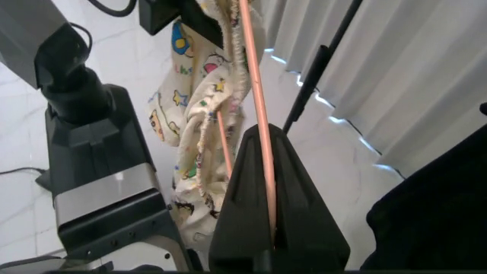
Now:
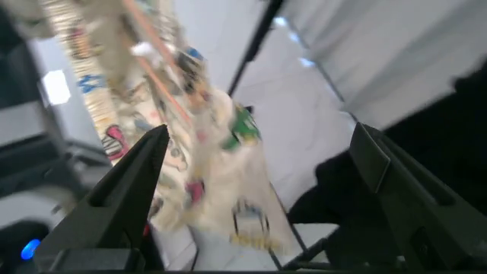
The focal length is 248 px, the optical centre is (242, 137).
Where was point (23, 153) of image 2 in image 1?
[137, 207]
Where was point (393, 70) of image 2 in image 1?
[427, 119]
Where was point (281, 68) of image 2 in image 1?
[314, 127]
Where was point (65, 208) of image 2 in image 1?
[173, 255]
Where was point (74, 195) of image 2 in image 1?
[178, 244]
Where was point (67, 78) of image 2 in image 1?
hidden
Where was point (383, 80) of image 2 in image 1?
[419, 129]
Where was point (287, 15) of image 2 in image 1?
hidden
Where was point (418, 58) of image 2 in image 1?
[451, 106]
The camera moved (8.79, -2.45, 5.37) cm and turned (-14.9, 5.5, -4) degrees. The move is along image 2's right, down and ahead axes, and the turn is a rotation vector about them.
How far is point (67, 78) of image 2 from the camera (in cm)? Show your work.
Same point in image 1: hidden, so can't triangulate
Estimated depth ~ 107.9 cm
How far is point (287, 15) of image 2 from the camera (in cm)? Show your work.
Same point in image 1: hidden, so can't triangulate
Estimated depth ~ 166.2 cm
